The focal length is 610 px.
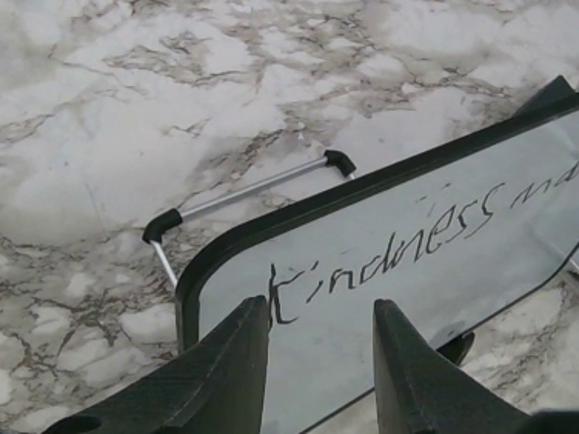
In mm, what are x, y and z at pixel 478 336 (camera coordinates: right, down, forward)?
(137, 87, 426)

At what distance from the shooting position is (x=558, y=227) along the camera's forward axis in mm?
338

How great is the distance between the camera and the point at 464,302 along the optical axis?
342 millimetres

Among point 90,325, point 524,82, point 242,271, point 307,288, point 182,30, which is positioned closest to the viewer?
point 242,271

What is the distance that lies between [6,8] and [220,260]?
0.300 metres

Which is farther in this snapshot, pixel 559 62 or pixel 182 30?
pixel 559 62

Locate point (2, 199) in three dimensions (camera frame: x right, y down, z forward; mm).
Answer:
(-158, -9, 348)

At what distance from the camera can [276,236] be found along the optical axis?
0.576ft

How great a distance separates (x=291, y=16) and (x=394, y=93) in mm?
98

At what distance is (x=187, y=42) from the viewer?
42.4 cm

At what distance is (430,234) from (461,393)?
0.520 feet

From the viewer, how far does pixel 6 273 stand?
33.6cm

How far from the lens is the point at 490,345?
1.400ft

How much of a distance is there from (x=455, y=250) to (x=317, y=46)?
248 mm

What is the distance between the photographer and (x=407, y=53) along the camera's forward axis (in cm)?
49.5

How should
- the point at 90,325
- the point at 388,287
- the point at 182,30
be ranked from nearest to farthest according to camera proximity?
the point at 388,287 < the point at 90,325 < the point at 182,30

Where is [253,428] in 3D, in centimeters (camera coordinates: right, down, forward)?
(-0.8, 4.6, 13.2)

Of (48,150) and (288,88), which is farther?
(288,88)

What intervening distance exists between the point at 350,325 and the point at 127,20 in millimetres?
270

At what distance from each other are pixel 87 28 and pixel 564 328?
16.04 inches

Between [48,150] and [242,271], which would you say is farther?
[48,150]

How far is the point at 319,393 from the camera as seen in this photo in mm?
304

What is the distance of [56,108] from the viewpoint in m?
0.377
